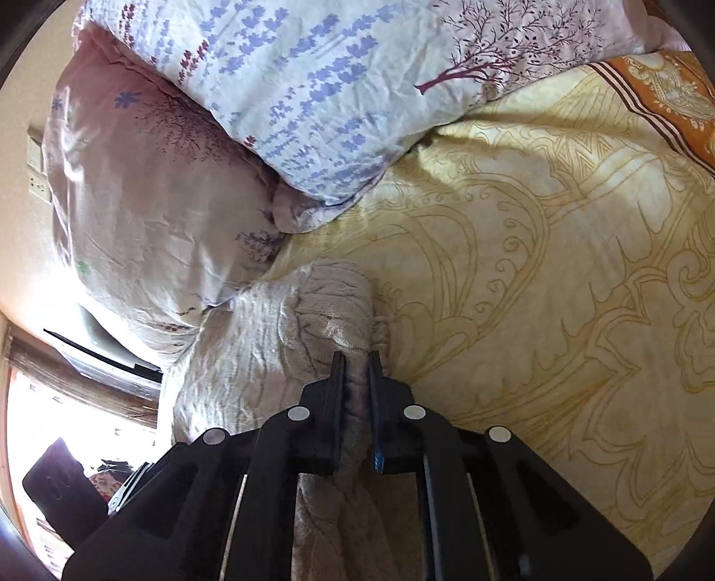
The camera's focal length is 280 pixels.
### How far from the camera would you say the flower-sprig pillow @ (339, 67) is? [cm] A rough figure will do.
roughly 12 cm

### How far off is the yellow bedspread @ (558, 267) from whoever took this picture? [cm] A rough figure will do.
roughly 9 cm

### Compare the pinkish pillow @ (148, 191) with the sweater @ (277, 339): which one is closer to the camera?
the sweater

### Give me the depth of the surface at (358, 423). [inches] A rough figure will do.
roughly 4 in

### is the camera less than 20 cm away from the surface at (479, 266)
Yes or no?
yes

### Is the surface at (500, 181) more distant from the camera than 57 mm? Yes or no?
yes

